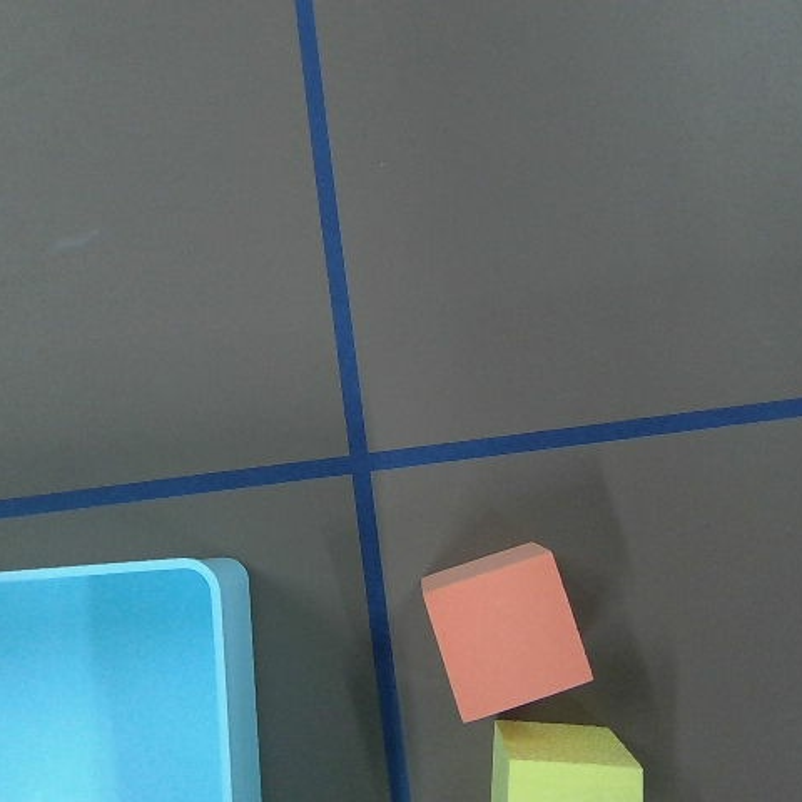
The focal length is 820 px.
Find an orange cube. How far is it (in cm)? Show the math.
Position in the image: (498, 609)
Endpoints: (441, 651), (570, 609)
Span in pixels = sqrt((570 - 441)^2 + (651 - 609)^2) = 136 px
Real span: about 6.0 cm
Distance from the camera = focal length * real span / span in pixels = 820 * 6.0 / 136 = 36.2 cm
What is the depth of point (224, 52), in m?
0.459
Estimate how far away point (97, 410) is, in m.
0.436
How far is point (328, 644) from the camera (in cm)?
42.2
